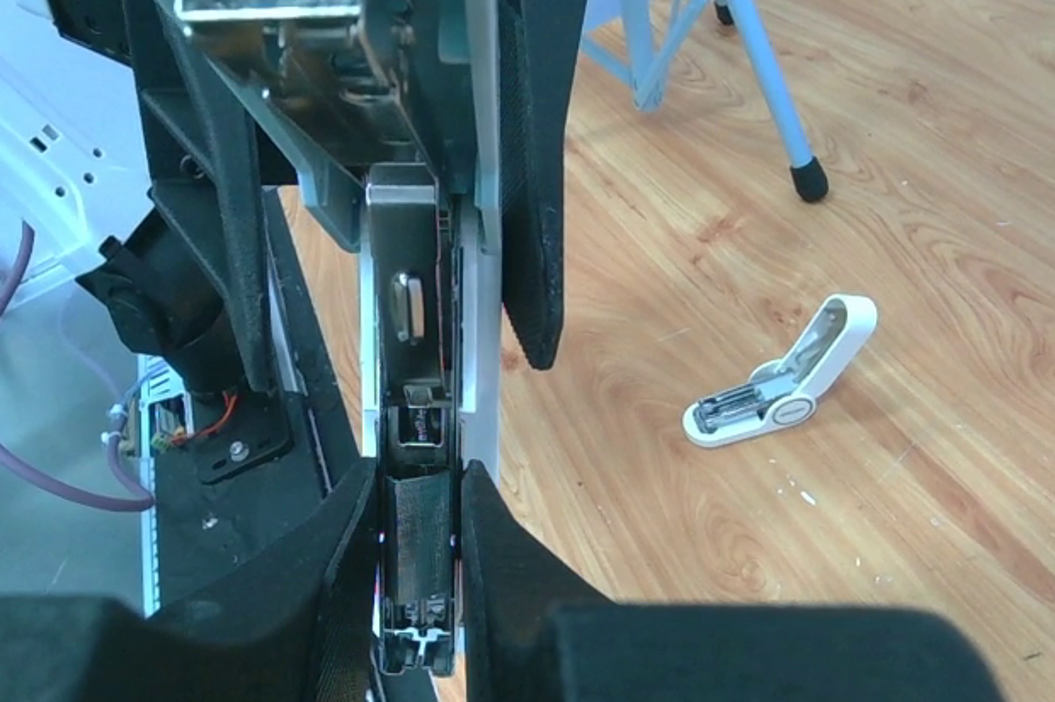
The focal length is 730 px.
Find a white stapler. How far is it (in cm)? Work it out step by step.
Location: (768, 405)
Edge pixels: (706, 446), (877, 311)
Size in the image = sqrt((877 - 706)^2 + (446 - 311)^2) = 218 px
True size ≈ 10.6 cm
Distance = focal length * true size / size in the image = 730 * 10.6 / 218 = 35.5 cm
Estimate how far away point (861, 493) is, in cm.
35.8
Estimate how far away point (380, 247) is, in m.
0.121
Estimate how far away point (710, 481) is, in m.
0.387
